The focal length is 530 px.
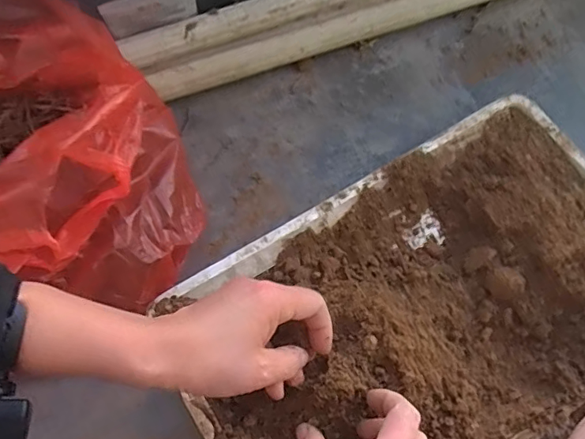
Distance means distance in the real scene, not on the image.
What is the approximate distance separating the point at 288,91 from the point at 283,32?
2.08 inches

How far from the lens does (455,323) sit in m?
0.399

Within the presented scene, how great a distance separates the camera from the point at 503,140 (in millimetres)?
477

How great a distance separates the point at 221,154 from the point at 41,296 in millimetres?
265

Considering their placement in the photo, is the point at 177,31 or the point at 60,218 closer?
the point at 60,218

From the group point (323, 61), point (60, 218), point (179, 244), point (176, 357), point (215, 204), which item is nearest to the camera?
point (176, 357)

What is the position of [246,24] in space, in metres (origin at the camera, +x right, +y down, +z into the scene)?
(-0.041, -0.175, 0.502)

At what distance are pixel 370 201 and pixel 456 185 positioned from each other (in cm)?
7.6

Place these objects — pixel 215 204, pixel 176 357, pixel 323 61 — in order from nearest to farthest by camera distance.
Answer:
pixel 176 357 → pixel 215 204 → pixel 323 61

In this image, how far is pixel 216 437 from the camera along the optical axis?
0.362 m

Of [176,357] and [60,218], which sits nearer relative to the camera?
[176,357]

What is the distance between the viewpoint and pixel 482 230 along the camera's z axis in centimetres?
43.1

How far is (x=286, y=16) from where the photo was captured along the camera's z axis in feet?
1.675

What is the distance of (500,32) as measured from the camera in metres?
0.561

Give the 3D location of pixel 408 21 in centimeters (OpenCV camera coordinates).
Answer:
(11.7, -19.6, 55.1)

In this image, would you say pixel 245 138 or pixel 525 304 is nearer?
pixel 525 304

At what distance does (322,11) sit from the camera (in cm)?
52.5

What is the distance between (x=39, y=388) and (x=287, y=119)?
32.3cm

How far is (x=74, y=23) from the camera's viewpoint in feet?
1.394

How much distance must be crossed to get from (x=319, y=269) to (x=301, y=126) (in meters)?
0.157

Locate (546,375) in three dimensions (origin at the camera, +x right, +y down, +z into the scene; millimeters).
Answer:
(198, 122, 394)

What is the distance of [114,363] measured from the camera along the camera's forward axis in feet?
0.892

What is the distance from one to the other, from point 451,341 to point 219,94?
12.54 inches
